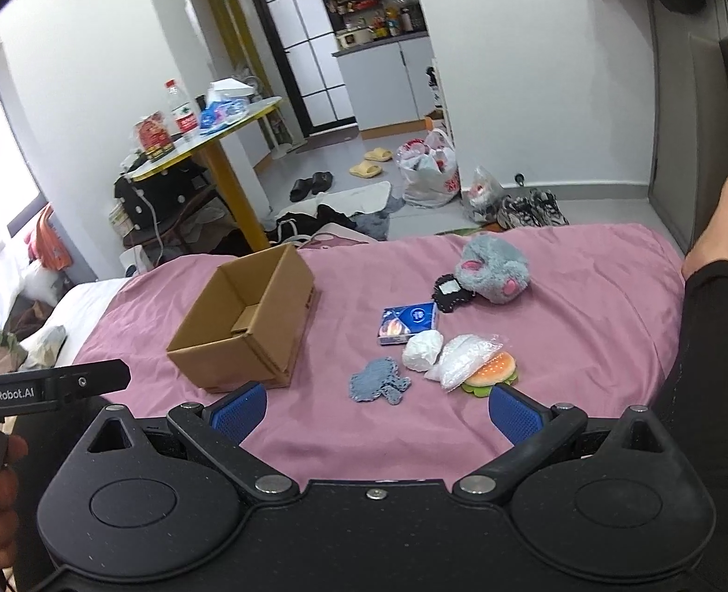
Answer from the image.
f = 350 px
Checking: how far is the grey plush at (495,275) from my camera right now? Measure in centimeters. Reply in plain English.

From the viewpoint of this photo, the grey plush at (495,275) is 38.9cm away.

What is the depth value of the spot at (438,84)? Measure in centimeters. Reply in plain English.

The depth of the spot at (438,84) is 132.8cm.

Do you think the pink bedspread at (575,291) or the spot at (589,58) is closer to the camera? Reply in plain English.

Of the pink bedspread at (575,291) and the spot at (589,58), the lower depth value goes to the pink bedspread at (575,291).

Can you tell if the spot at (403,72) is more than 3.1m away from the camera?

nope

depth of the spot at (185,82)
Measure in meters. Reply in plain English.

Relative to the camera, the spot at (185,82) sits at a depth of 1.262m.

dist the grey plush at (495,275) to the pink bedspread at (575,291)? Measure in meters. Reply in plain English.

A string stretched from the grey plush at (495,275) to the pink bedspread at (575,291) would measure 0.112m.

